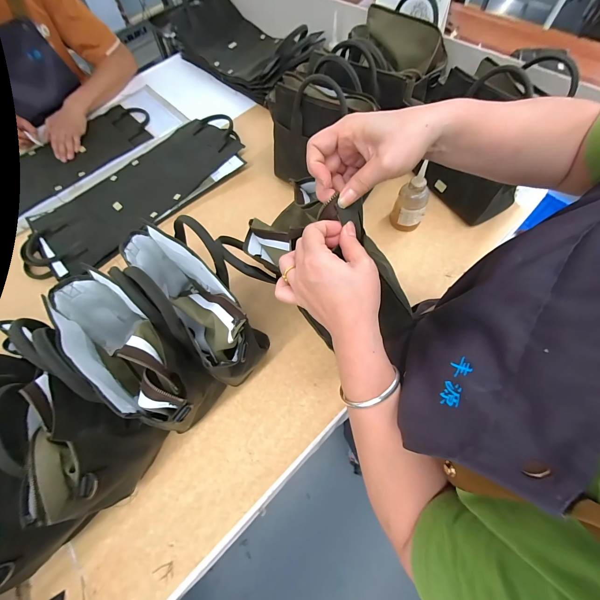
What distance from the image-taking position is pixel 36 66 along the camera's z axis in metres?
0.806

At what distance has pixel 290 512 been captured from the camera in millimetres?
1271

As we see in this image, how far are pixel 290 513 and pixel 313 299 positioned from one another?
4.531 ft

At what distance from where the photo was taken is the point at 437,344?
0.817 feet

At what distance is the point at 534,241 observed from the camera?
23.0 centimetres

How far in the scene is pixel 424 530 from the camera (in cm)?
21.2

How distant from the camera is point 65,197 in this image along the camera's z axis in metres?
0.755

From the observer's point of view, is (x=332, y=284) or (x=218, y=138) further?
(x=218, y=138)

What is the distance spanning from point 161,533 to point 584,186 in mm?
708

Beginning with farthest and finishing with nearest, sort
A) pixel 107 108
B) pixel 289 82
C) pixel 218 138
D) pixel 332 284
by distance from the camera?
pixel 107 108, pixel 218 138, pixel 289 82, pixel 332 284

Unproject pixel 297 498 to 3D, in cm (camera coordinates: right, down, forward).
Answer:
(-1.2, 91.0, 131.3)

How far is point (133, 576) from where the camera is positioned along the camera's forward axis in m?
0.422

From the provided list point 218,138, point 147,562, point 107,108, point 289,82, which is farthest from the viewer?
point 107,108

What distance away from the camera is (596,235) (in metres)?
0.184

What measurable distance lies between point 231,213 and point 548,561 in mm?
739

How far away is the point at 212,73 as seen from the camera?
915mm

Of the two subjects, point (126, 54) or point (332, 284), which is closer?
point (332, 284)

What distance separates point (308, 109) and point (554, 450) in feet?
2.014

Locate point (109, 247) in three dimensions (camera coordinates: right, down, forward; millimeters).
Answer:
(-456, -127, 683)

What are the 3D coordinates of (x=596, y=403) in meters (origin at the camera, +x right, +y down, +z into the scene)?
(0.146, 0.051, 0.141)

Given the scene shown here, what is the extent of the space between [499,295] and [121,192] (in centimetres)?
84.7

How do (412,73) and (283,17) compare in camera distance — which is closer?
(412,73)

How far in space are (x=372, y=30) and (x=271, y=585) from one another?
1789 mm
